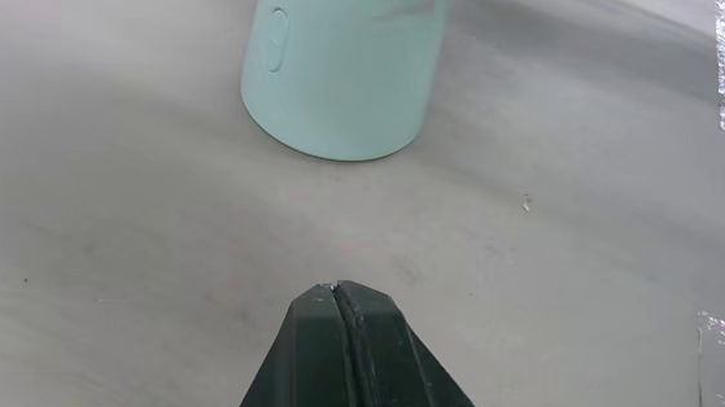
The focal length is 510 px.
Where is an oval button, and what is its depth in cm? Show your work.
Location: (279, 25)
Endpoints: (273, 72), (281, 10)
Apparent size = √((281 - 273)² + (72 - 10)²) = 63 px
Real size ≈ 2.0 cm
Depth = focal length · real size / apparent size = 510 · 2.0 / 63 = 16.2 cm
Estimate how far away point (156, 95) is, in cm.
20.3
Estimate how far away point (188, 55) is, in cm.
22.1
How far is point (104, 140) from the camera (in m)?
0.183
